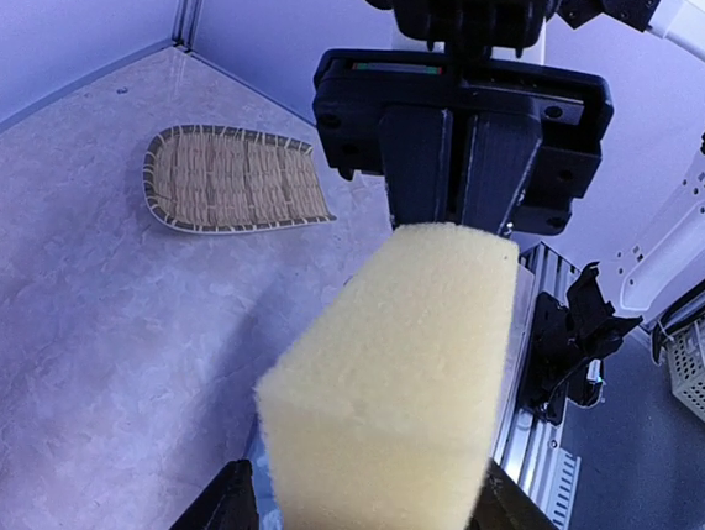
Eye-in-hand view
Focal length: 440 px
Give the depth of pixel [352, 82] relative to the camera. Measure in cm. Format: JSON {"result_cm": 12.7}
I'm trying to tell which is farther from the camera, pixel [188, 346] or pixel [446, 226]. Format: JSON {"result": "pixel [188, 346]"}
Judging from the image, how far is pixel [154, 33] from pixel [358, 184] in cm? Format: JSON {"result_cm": 45.6}
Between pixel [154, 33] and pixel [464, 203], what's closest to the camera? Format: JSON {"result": "pixel [464, 203]"}
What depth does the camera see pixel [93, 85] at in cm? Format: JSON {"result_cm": 51.6}
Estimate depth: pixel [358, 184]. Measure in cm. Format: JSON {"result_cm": 59.3}
